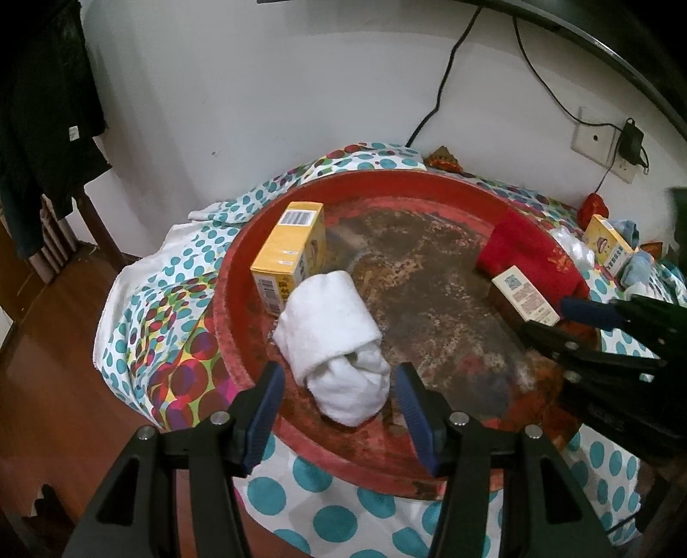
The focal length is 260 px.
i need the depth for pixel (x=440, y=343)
Roughly 18.2 centimetres.
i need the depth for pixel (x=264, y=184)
Roughly 52.6 centimetres.
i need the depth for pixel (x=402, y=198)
Roughly 30.7 centimetres.
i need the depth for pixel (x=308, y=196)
Roughly 27.0 centimetres.
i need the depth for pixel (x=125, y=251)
Roughly 109.4 centimetres.
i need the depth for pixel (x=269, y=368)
Roughly 10.8 centimetres.
